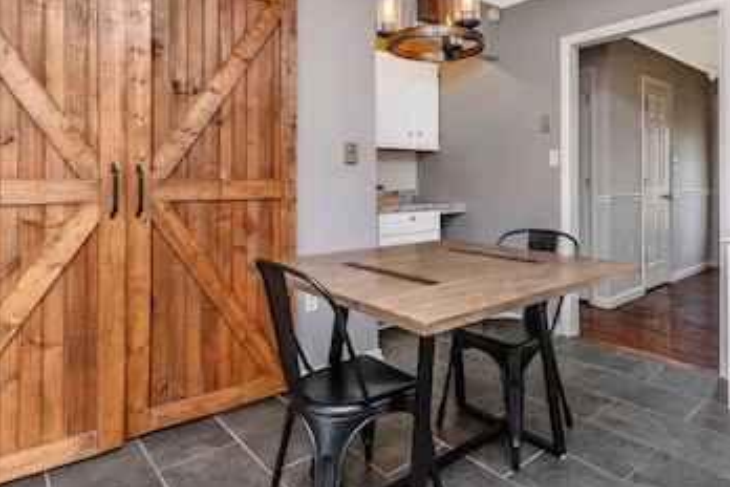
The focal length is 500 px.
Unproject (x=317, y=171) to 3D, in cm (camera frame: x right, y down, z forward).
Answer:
(-25, -45, 295)

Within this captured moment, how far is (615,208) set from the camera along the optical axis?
13.7 ft

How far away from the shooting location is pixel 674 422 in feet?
7.51

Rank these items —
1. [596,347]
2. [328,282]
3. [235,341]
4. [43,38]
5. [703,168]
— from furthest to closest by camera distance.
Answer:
[703,168] → [596,347] → [235,341] → [43,38] → [328,282]

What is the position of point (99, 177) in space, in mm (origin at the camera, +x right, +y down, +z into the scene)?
(-1113, -311, 2292)

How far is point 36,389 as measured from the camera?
2.30 meters

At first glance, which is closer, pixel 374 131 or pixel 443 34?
pixel 443 34

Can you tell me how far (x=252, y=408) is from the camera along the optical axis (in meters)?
2.77

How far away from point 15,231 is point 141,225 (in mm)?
433

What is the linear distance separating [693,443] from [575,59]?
8.34 feet

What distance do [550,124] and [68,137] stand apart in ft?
9.62

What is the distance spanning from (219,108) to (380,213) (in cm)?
150

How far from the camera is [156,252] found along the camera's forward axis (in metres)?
2.48

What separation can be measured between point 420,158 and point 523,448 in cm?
299

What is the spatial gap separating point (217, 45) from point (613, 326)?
11.0ft

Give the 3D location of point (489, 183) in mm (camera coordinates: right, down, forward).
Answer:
(1071, -520, 4016)

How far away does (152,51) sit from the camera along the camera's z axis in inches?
91.1

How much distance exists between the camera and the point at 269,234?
2.80m

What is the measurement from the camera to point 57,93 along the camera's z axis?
7.14 feet

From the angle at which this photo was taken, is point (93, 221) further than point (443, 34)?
Yes

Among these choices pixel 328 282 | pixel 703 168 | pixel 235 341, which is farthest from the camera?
pixel 703 168

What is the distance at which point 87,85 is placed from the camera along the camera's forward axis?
222 centimetres

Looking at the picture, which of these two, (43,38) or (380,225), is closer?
(43,38)
